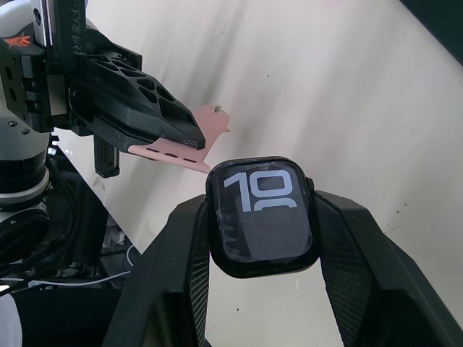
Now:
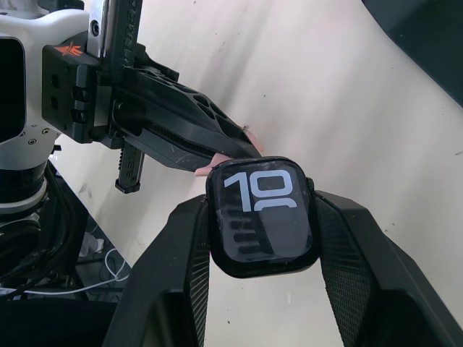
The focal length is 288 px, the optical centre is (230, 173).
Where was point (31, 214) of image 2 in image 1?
[39, 203]
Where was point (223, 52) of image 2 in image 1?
[213, 36]
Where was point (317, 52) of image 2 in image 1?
[302, 27]
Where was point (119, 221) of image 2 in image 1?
[124, 210]
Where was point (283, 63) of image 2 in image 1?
[269, 42]
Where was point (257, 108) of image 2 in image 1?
[245, 89]
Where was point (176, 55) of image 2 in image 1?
[171, 43]
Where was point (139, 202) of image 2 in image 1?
[141, 190]
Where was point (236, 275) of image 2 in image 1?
on the gripper
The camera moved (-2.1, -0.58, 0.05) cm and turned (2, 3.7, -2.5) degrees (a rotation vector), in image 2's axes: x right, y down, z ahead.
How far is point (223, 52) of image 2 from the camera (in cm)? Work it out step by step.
Same point in image 1: (213, 36)
Lens distortion: small
With the camera's turn undone = (213, 36) rotated by (-2, -3.7, 2.5) degrees = (200, 46)
Disparity in x = 200 - 223 = -23 px
Pixels from centre = 200 - 230 = -30 px
Depth = (focal length * move right - pixels from centre * move ahead) / disparity = (288 * (-2.1) - (-30) * 0.05) / (-23) = (-604.8 - (-1.5)) / (-23) = -603.3 / (-23) = 26.2 cm
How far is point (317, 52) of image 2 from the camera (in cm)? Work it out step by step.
Same point in image 1: (302, 27)
Lens distortion: small
With the camera's turn undone = (302, 27) rotated by (-2, -3.7, 2.5) degrees = (287, 44)
Disparity in x = 287 - 317 = -30 px
Pixels from centre = 287 - 230 = 57 px
Depth = (focal length * move right - pixels from centre * move ahead) / disparity = (288 * (-2.1) - 57 * 0.05) / (-30) = (-604.8 - 2.85) / (-30) = -607.65 / (-30) = 20.3 cm
